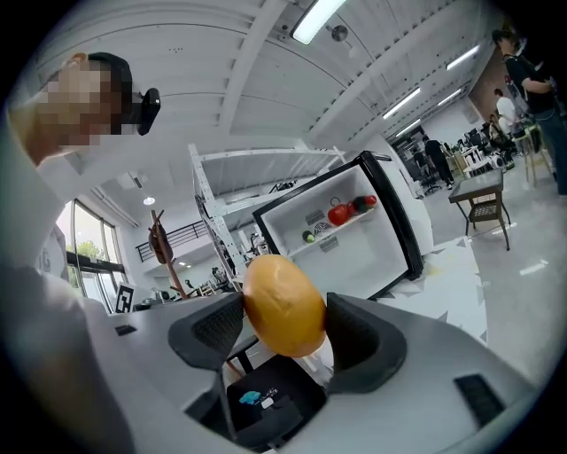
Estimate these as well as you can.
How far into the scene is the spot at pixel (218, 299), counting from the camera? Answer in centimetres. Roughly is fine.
9
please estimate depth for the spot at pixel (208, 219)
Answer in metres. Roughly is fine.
1.02
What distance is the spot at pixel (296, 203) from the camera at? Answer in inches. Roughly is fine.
19
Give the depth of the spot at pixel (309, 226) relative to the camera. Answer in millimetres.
615
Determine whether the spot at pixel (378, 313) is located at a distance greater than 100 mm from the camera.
no
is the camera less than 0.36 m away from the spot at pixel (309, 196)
no
